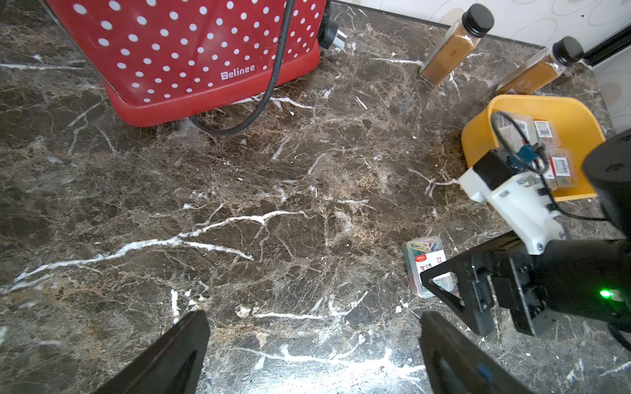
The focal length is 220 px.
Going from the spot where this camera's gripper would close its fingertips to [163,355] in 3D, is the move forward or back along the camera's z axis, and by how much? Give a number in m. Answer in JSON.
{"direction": "back", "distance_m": 0.027}

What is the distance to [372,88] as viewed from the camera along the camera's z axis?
0.374 meters

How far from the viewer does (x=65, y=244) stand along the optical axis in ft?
0.768

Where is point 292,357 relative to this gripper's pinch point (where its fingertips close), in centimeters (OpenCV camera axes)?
(-2.3, 12.5, 16.2)

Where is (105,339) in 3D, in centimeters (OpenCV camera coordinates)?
(-21.1, 13.6, 22.4)

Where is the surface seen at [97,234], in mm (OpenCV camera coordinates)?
(-237, 39, 242)

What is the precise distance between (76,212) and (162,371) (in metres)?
0.278

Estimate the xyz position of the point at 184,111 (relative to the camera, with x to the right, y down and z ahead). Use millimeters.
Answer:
(-158, -98, 270)

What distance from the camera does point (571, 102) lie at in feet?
1.262

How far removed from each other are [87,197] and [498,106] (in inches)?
23.02

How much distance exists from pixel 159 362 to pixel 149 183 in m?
0.257

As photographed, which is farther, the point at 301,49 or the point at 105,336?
the point at 301,49

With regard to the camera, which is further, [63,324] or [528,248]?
[63,324]

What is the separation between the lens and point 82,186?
0.249 m

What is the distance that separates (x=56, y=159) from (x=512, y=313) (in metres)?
0.482

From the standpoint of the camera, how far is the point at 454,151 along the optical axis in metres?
0.383

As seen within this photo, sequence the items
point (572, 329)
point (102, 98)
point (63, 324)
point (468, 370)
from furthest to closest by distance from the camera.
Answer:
point (572, 329), point (102, 98), point (63, 324), point (468, 370)

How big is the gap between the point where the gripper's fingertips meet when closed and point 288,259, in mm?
189

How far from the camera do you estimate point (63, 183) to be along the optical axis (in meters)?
0.246

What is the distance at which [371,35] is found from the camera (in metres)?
0.402

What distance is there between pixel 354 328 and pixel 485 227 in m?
0.268

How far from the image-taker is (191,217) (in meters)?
0.267

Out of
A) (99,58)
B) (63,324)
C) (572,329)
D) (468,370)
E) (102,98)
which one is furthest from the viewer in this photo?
(572,329)

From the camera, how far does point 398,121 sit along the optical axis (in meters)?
0.370

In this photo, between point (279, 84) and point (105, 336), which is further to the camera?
point (279, 84)

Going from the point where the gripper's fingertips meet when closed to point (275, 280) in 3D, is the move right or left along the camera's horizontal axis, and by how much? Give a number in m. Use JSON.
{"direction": "left", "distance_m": 0.045}

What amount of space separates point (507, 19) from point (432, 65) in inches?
11.81
